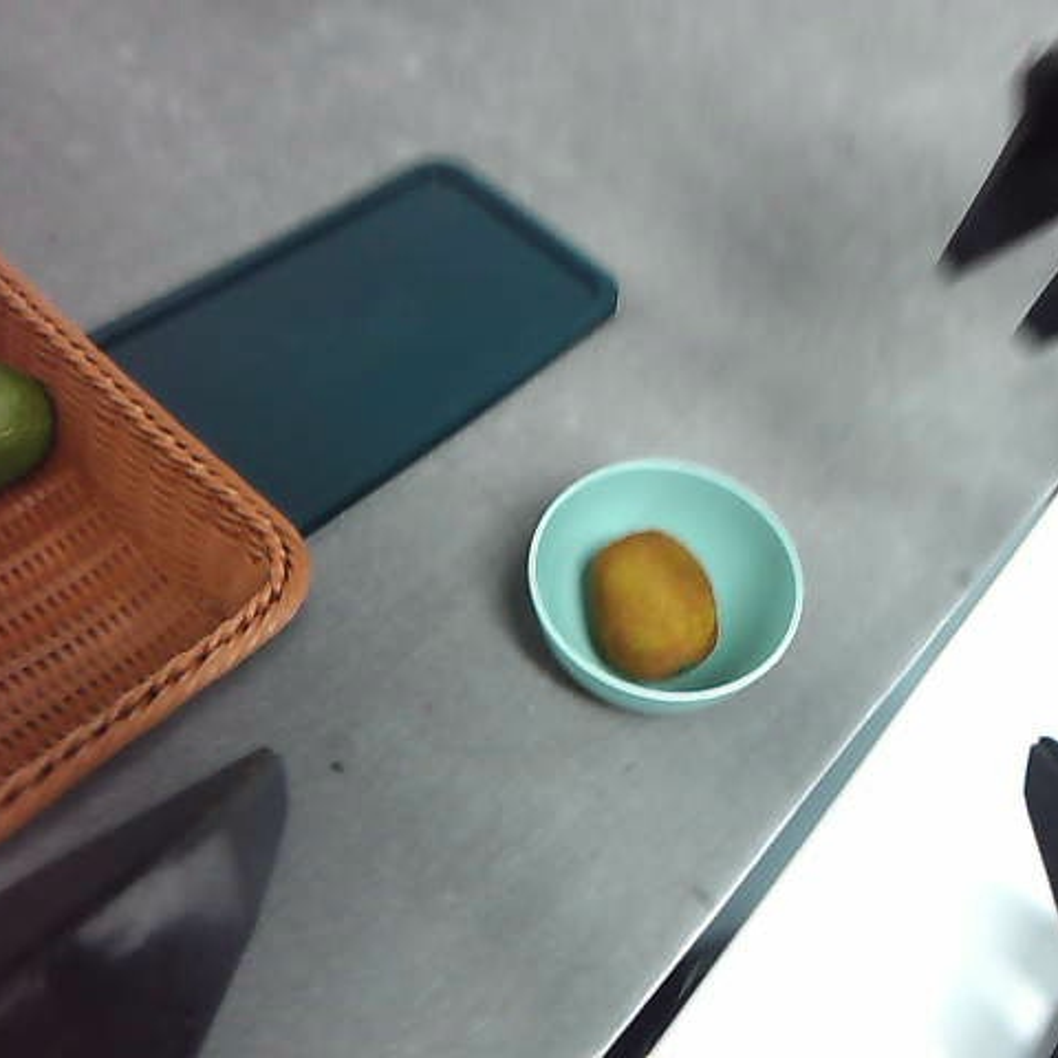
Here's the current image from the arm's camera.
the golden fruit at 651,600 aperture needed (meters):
0.06
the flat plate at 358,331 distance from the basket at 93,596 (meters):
0.20
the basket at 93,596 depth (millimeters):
423
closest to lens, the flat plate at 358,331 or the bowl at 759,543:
bowl
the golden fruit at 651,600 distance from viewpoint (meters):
0.44
